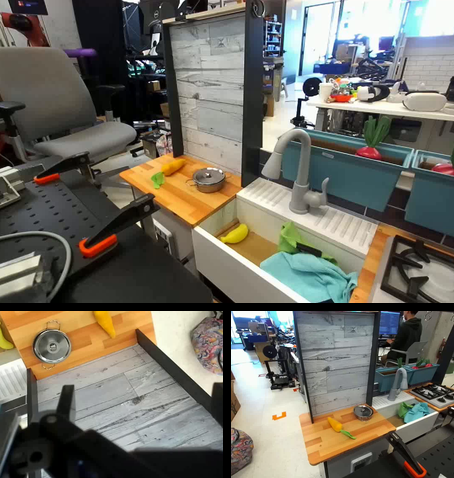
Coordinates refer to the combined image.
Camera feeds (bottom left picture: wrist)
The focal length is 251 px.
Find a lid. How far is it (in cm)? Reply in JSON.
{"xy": [46, 344], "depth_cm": 66.1}
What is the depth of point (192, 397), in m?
0.503
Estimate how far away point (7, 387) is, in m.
0.735
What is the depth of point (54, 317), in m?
0.675
